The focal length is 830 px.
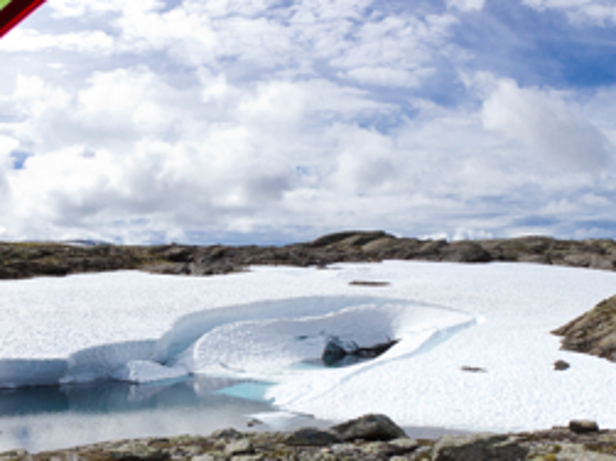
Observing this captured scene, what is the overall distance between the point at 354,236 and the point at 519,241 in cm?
958

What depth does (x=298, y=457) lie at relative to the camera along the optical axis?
33.0 ft

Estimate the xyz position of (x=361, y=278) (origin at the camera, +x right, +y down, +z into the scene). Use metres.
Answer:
(2.34, 2.22, 36.93)

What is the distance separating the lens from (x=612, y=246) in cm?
4779

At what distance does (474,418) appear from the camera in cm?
1519

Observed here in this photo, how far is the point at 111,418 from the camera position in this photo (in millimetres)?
16724

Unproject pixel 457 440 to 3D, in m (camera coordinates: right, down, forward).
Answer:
(1.83, 2.60, 10.10)

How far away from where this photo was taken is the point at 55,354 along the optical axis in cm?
2191

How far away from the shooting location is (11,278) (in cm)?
3719

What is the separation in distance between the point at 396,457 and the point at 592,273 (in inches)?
1278

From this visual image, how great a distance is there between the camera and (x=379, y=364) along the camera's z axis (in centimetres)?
2047

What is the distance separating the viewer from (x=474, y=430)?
46.6ft

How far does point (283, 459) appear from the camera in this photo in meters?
9.92

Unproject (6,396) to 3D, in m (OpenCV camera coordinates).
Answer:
(-7.55, 4.15, 19.98)
